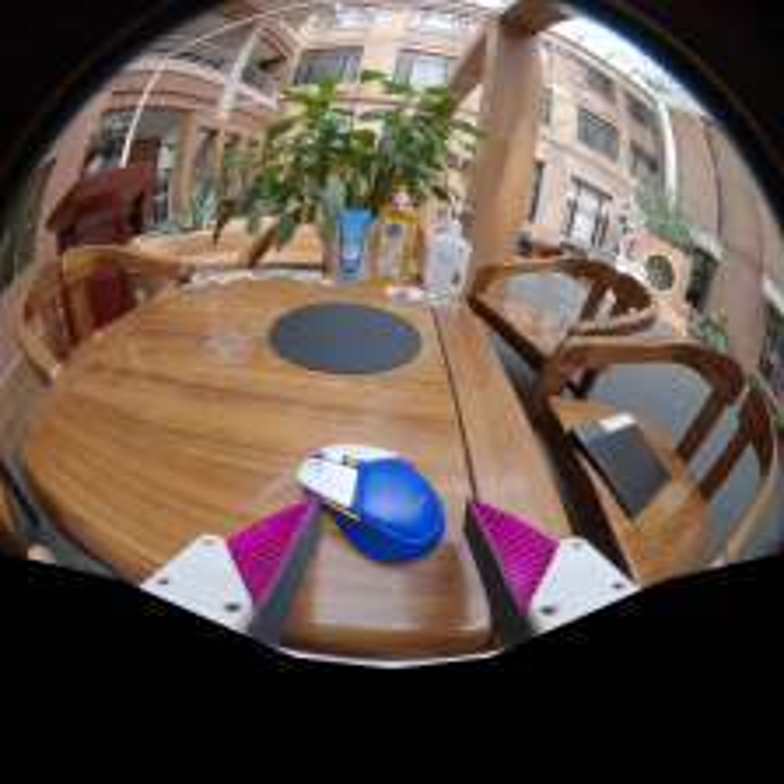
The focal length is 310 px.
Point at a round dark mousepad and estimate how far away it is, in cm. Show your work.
Location: (327, 337)
Endpoints: (271, 337), (418, 337)
Size in pixels = 418 - 271 = 147 px
True size ≈ 20.4 cm
Distance from the camera = focal length · true size / size in pixels = 310 · 20.4 / 147 = 43.0 cm
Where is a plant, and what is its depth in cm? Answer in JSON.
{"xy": [316, 162], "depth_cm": 78.6}
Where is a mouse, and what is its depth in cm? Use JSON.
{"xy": [376, 498], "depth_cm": 17.6}
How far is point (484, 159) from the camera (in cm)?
124.0
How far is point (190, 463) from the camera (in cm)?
20.3
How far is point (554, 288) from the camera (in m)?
3.838
